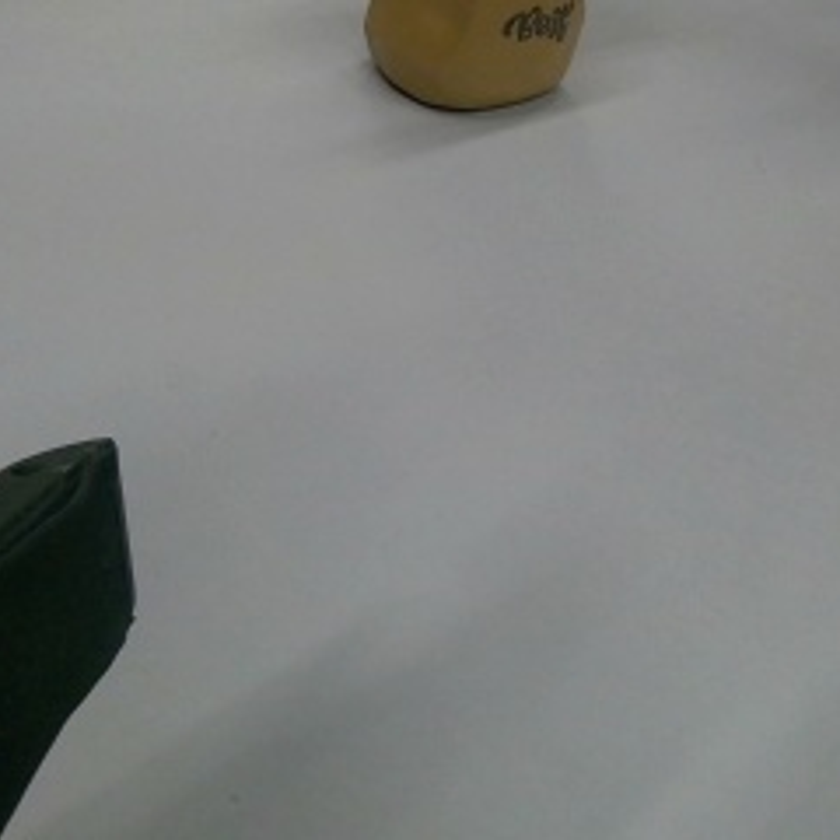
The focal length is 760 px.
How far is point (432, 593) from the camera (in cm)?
14.9
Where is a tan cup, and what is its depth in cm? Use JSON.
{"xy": [470, 54], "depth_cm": 27.1}
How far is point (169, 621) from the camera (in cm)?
13.9
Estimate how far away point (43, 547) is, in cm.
6.9
